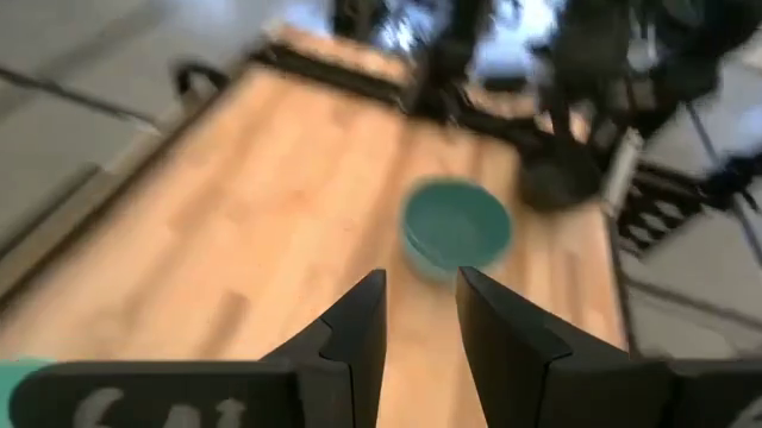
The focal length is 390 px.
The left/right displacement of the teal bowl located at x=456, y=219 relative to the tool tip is 8.7 centimetres to the right.
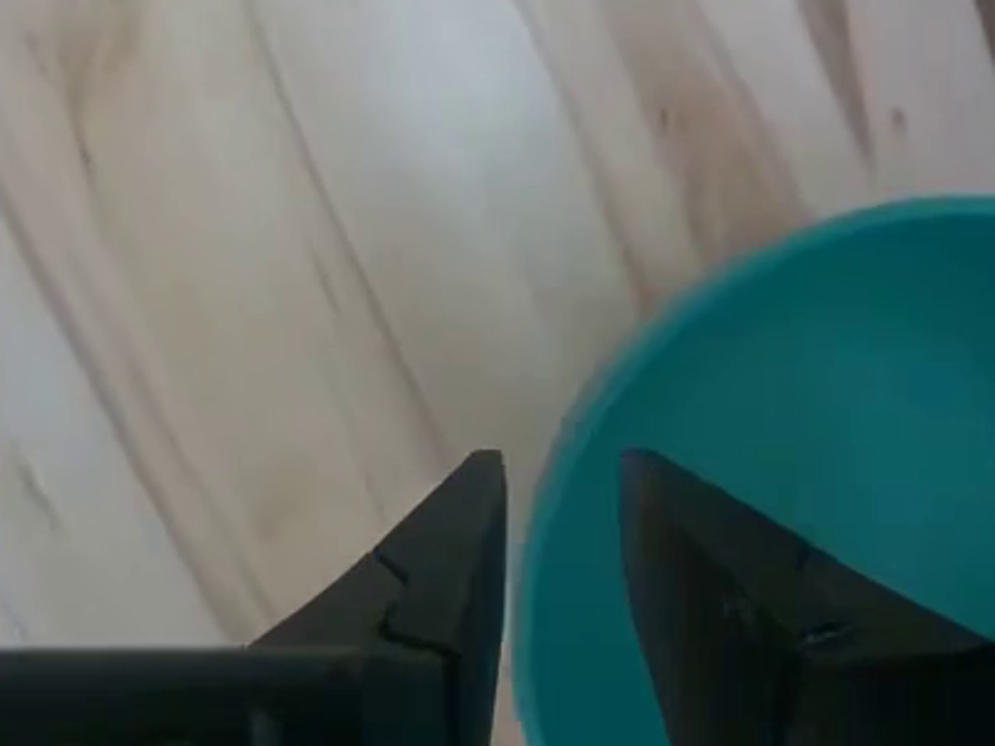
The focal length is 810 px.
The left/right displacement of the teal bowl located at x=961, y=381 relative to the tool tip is 9.8 centimetres to the right.
